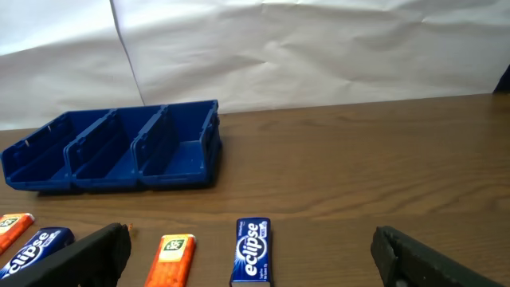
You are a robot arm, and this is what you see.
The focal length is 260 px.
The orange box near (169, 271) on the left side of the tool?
Yes
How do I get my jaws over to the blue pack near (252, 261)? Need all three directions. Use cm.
Left 0.3 cm, then down 14.5 cm, then forward 9.6 cm
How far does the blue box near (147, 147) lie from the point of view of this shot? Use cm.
39.6 cm
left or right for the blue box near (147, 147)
Left
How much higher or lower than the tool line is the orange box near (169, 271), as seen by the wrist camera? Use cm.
Down 15.9 cm
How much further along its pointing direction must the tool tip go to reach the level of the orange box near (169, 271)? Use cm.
9.4 cm
